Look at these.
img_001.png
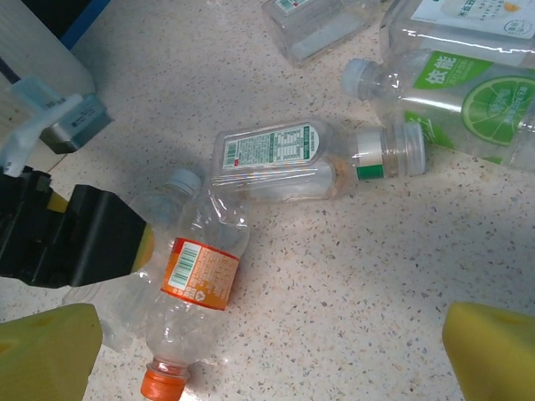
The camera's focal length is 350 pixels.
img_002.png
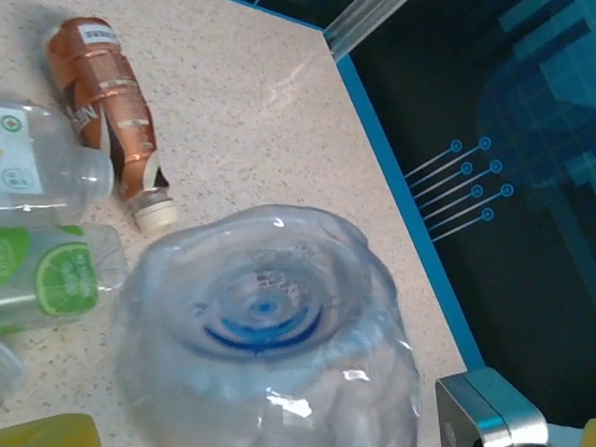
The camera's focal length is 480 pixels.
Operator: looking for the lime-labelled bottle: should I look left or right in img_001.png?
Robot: Right.
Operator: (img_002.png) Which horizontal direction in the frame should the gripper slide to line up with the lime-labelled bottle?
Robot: Left.
